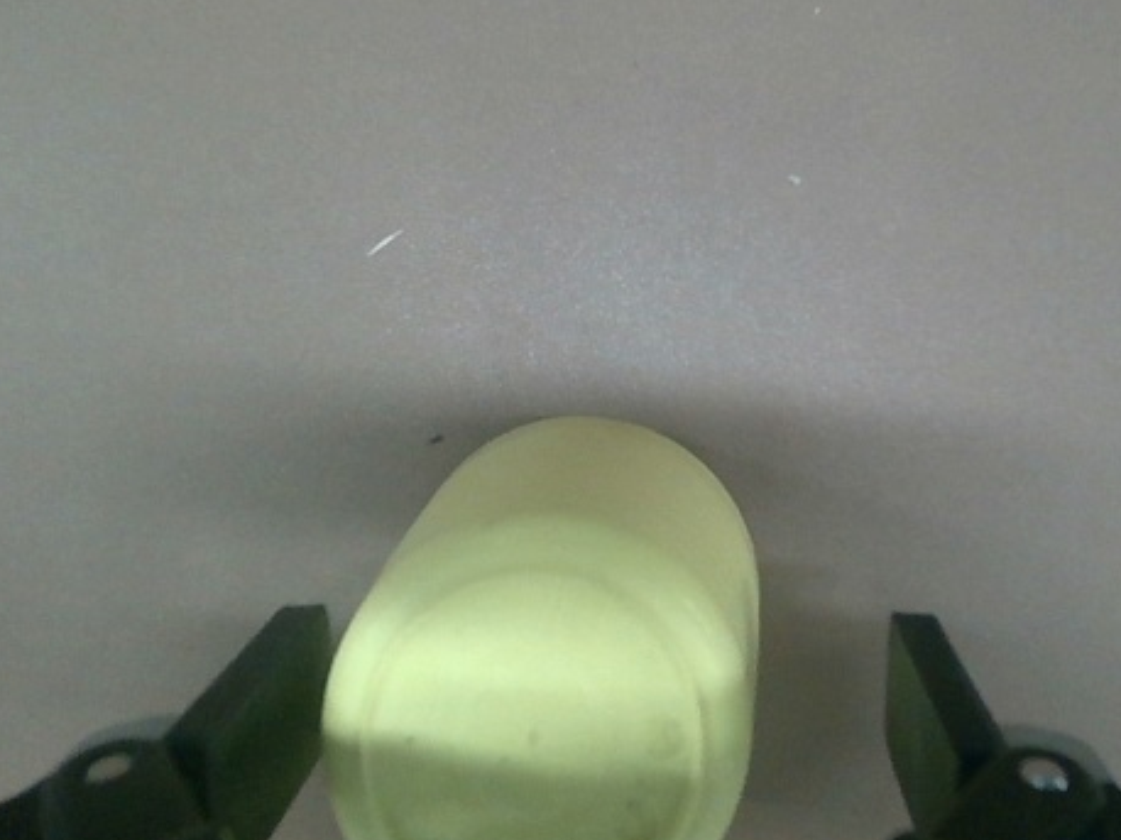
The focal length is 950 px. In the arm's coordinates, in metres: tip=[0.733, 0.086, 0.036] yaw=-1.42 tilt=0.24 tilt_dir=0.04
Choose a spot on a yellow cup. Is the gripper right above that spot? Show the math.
Yellow cup: pixel (542, 686)
Going straight down, the gripper lands at: (619, 637)
Error right in the image ~ -0.008 m
Error up in the image ~ 0.005 m (measured in the arm's xy plane; from this camera angle, the point appears below the landing spot)
Image right, in the arm's axes = (cos(yaw), sin(yaw)) = (cos(-1.42), sin(-1.42)) = (0.150, -0.989)
Image up, in the arm's axes = (-sin(yaw), cos(yaw)) = (0.989, 0.150)
Move = error right * image right + error up * image up = -0.008 * (0.150, -0.989) + 0.005 * (0.989, 0.150) = (0.004, 0.009) m
Goal = tip + move = (0.733, 0.086) + (0.004, 0.009) = (0.737, 0.095) m
Distance to move = sqrt(0.004**2 + 0.009**2) = 0.010 m
Lined up (within 0.02 m)? 0.010 < 0.02, so yes
